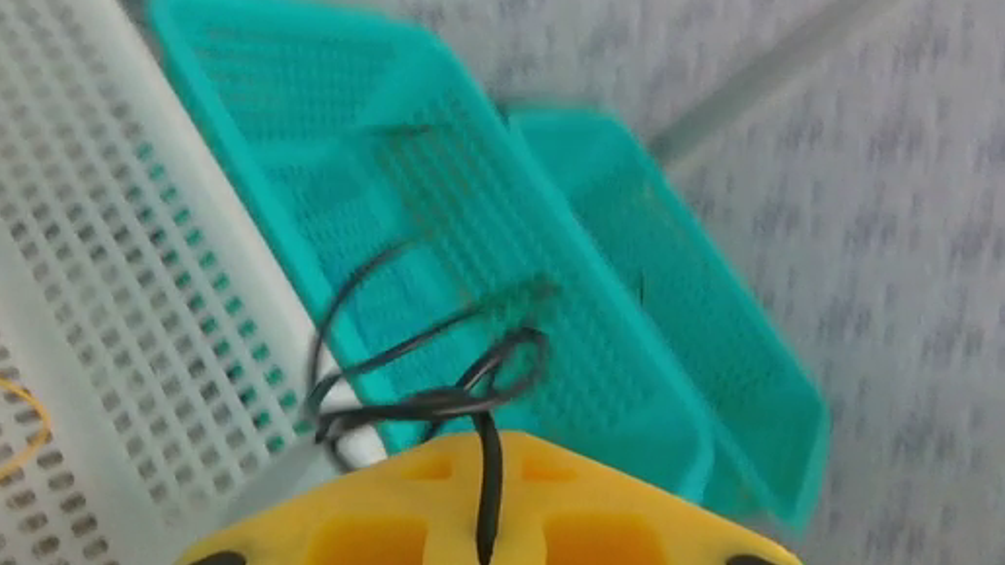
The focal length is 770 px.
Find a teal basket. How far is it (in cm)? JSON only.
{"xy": [768, 410], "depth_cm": 70.1}
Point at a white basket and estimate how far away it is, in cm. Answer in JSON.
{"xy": [45, 226], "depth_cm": 31.8}
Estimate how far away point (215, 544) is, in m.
0.07
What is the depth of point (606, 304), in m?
0.51
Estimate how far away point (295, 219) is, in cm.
48.4
